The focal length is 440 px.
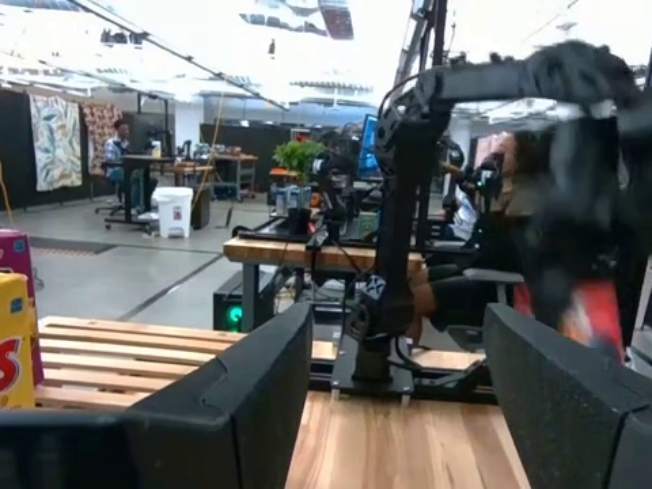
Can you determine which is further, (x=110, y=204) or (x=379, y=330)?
(x=110, y=204)

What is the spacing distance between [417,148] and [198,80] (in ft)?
17.65

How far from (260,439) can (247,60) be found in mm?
5710

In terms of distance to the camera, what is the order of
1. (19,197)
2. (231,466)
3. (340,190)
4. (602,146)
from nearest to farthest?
(231,466)
(602,146)
(340,190)
(19,197)

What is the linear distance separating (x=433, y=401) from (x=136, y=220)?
18.172 ft

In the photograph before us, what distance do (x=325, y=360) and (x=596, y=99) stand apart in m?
0.57

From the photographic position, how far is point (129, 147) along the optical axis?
5470 millimetres

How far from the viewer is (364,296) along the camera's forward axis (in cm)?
65.3

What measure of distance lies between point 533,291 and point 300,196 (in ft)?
5.97

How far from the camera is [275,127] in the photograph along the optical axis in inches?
217.69

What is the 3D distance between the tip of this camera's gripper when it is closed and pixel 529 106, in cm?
39.6

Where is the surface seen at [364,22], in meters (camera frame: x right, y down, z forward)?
(0.457, -2.575, 5.076)

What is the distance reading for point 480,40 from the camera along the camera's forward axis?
467.3cm

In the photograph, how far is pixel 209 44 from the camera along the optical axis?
523.4cm

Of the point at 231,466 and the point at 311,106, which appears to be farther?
the point at 311,106

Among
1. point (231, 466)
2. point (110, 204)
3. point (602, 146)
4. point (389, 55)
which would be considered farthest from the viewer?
point (110, 204)

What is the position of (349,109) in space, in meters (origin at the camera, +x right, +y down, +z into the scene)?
(0.303, -1.655, 5.396)

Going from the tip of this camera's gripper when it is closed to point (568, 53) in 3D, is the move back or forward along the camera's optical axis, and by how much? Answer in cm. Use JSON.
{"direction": "forward", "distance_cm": 26.4}

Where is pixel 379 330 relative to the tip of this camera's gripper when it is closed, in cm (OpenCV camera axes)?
(6.1, 10.9, 54.4)

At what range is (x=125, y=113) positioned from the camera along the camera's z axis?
212.08 inches

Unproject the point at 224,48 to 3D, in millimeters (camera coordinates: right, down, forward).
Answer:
(-1164, -2286, 5237)

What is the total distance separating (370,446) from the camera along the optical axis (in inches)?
22.22

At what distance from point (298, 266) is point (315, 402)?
1107 mm

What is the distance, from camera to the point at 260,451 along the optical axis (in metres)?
0.07

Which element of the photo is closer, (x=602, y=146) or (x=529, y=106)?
(x=602, y=146)

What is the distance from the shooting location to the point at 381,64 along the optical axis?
524.2cm

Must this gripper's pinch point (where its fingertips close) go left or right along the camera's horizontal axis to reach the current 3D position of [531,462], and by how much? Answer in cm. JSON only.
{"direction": "right", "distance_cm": 1.9}
